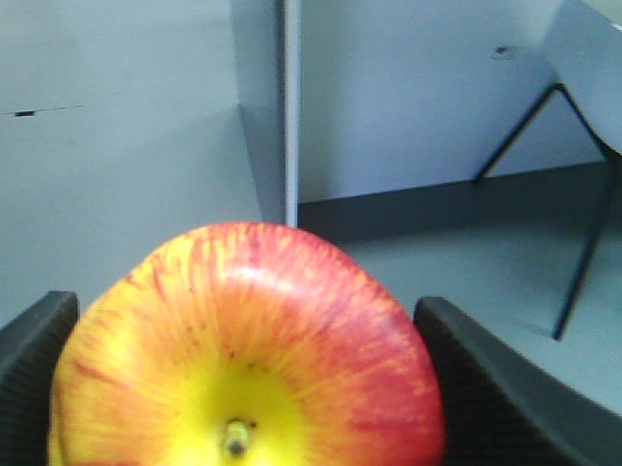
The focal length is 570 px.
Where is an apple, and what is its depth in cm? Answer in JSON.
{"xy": [245, 363], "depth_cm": 9.7}
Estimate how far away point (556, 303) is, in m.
1.430
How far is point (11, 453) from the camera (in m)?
0.089
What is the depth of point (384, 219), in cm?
162.6
